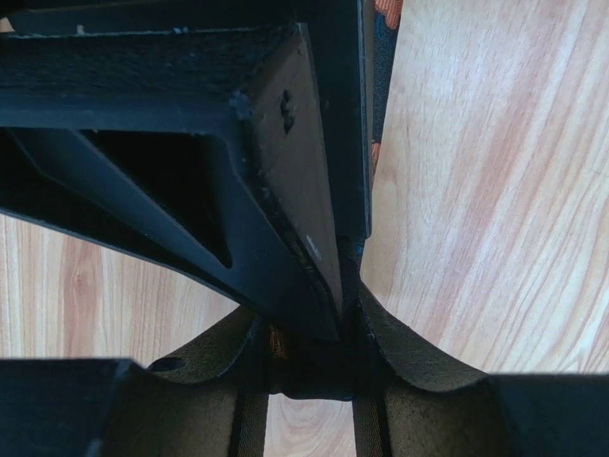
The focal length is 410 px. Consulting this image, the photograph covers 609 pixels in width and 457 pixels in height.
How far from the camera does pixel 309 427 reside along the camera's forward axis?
17.3 centimetres

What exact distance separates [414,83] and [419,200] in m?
0.04

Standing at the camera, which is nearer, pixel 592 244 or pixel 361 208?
pixel 361 208

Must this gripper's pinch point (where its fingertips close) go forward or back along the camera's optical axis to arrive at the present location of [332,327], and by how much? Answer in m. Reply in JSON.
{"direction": "back", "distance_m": 0.051}

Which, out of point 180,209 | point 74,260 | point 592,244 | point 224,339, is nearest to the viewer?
point 180,209

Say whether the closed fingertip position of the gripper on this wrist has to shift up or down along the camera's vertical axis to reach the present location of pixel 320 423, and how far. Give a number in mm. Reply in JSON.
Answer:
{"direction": "down", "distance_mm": 62}

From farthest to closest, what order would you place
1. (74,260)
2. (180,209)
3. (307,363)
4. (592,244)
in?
(74,260) > (592,244) > (307,363) > (180,209)

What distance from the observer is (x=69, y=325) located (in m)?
0.17

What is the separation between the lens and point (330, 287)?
8.6cm

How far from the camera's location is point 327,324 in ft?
0.32

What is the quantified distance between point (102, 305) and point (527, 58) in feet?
0.58

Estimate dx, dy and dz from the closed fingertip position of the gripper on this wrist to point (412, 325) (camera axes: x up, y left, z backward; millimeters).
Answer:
(-16, -38, -5)

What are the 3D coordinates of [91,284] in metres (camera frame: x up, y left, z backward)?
(-0.022, 0.085, -0.166)

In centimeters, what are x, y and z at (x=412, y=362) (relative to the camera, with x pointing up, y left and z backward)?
(-2.4, -2.0, -7.4)

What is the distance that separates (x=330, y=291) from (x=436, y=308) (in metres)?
0.08

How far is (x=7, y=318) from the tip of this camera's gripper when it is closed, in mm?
132

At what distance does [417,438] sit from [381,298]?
100 millimetres

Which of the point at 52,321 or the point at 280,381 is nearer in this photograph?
the point at 280,381

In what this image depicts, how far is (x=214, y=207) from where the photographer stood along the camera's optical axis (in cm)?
6.8

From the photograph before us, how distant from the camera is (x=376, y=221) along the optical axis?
14.5 cm

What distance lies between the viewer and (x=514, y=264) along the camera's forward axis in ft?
0.47

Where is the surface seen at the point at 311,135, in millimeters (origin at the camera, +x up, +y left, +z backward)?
(14, -1, -62)

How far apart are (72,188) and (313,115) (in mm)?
40

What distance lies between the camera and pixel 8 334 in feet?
0.58

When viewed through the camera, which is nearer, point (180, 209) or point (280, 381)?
point (180, 209)

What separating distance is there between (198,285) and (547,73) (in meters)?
0.14

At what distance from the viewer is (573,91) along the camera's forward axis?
126mm
